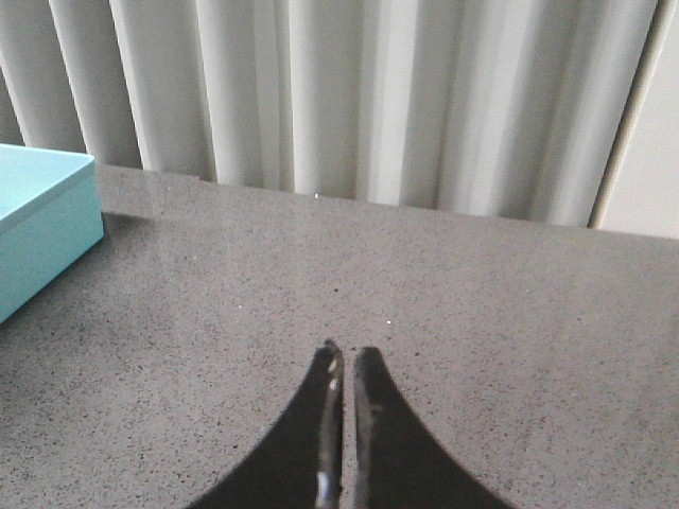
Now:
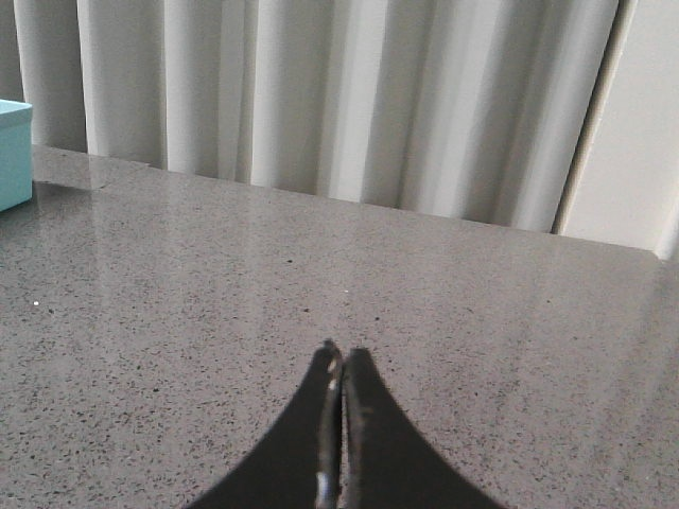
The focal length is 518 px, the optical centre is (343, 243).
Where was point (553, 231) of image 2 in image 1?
[590, 226]
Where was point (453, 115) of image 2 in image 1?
[487, 118]
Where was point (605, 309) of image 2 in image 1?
[635, 322]
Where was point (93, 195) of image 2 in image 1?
[156, 224]
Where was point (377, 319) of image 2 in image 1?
[417, 354]
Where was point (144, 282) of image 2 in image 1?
[213, 327]
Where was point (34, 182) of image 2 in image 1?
[103, 214]
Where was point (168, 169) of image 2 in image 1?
[217, 181]
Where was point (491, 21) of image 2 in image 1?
[523, 28]
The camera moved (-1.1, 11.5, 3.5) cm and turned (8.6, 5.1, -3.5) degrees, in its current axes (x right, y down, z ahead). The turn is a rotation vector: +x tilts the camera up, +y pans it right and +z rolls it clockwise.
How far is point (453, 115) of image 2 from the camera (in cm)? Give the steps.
In image 1: (487, 118)
Lens distortion: small
Corrected for the turn = (487, 118) rotated by (-8.6, -5.1, 3.5) degrees = (440, 207)
Shift in y = 207 - 115 = 92 px
Pixels from centre = 207 - 243 = -36 px
Depth = (focal length * move down - pixels from centre * move ahead) / shift = (518 * 11.5 - (-36) * 3.5) / 92 = (5957 - (-126)) / 92 = 6083 / 92 = 66.1 cm
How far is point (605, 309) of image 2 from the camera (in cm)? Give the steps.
In image 1: (635, 322)
Lens distortion: small
Corrected for the turn = (635, 322) rotated by (-8.6, -5.1, 3.5) degrees = (579, 415)
Shift in y = 415 - 309 = 106 px
Pixels from centre = 415 - 243 = 172 px
Depth = (focal length * move down - pixels from centre * move ahead) / shift = (518 * 11.5 - 172 * 3.5) / 106 = (5957 - 602) / 106 = 5355 / 106 = 50.5 cm
